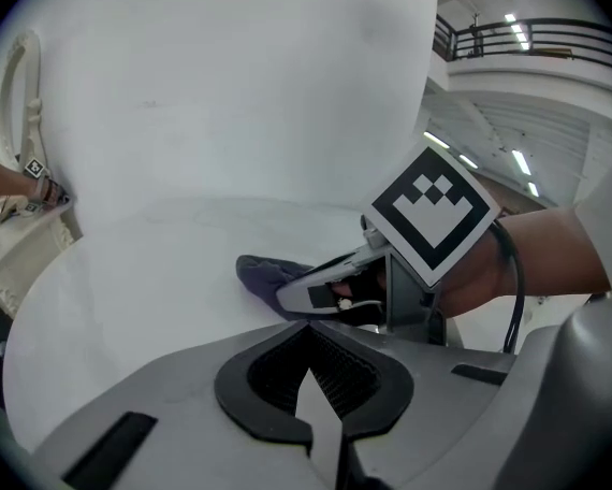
- Need to know the nearer one: the spot at pixel (188, 195) or the cloth near (262, 275). Tell me briefly.
- The cloth near (262, 275), it seems.
- Need to know the nearer one: the spot at pixel (348, 370) or the spot at pixel (212, 310). Tell me briefly.
- The spot at pixel (348, 370), it seems.
- Need to know the nearer one: the spot at pixel (389, 106) or the spot at pixel (396, 307). Tell me briefly.
- The spot at pixel (396, 307), it seems.
- Need to know the nearer one: the spot at pixel (413, 247) or the spot at pixel (215, 166). Tell me briefly.
- The spot at pixel (413, 247), it seems.
- If you measured straight from the cloth near (262, 275) to the spot at pixel (188, 195) with a ruler, what would you get? Answer in inches. No need to be exact. Tell me briefly.
- Around 17 in.
